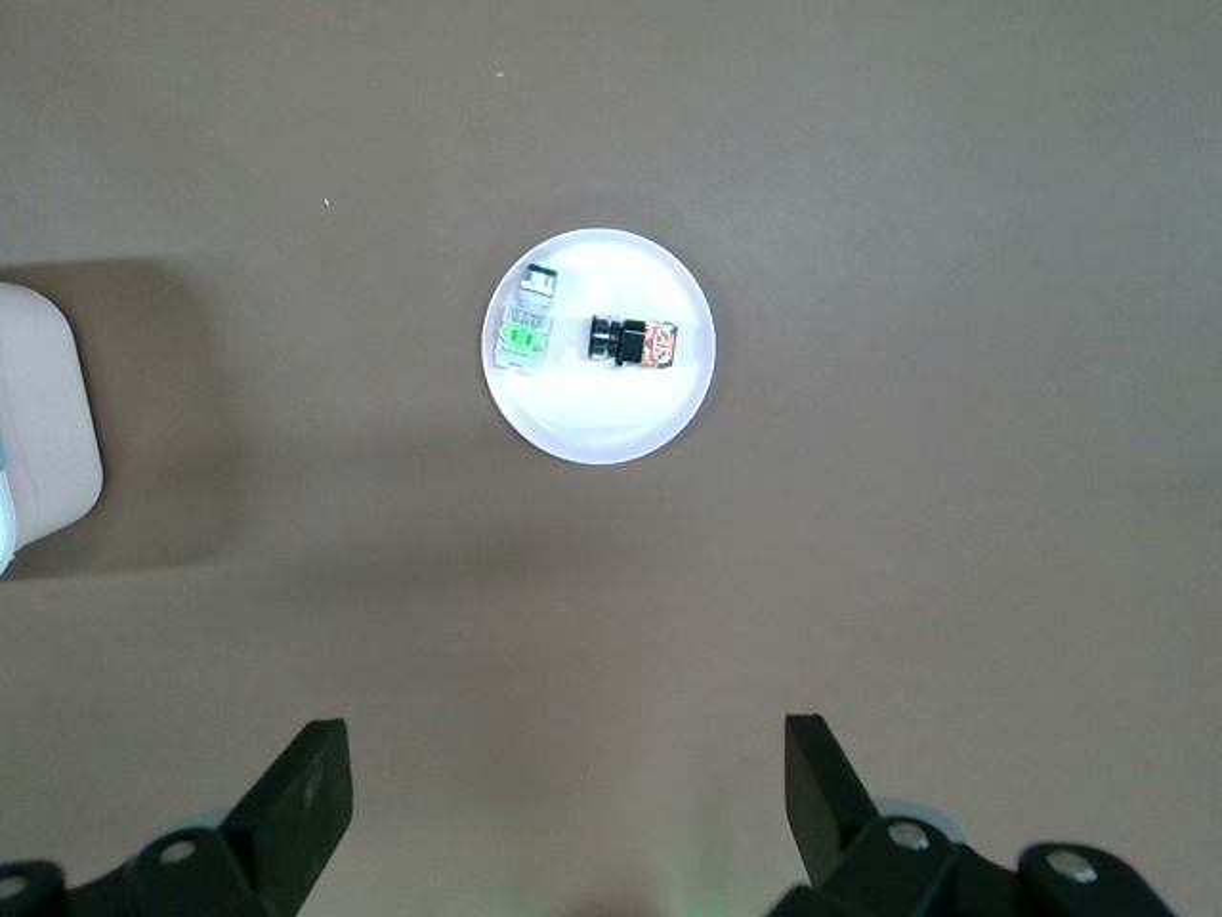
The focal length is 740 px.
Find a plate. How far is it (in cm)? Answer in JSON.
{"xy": [592, 411], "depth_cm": 60.6}
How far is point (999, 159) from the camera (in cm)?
57.0
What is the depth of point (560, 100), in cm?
56.2
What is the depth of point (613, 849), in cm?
68.4
